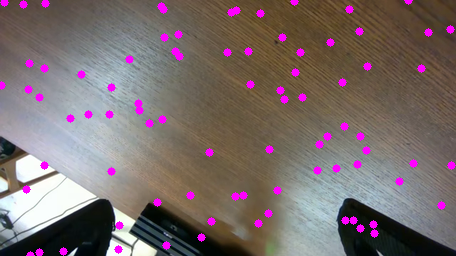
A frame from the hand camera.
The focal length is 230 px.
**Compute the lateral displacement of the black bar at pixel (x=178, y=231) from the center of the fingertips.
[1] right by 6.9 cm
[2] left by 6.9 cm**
2

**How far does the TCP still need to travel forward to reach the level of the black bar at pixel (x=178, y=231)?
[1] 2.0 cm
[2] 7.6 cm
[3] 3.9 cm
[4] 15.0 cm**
4

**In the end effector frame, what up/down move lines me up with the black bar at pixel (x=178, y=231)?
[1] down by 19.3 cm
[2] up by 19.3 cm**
1

